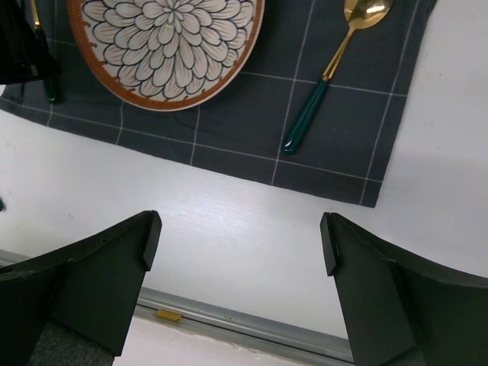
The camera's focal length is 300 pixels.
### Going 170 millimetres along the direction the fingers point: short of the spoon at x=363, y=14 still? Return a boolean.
True

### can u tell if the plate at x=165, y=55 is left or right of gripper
Hmm, left.

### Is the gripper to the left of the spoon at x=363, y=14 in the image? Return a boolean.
True

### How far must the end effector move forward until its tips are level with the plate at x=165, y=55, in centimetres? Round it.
Still 23 centimetres.

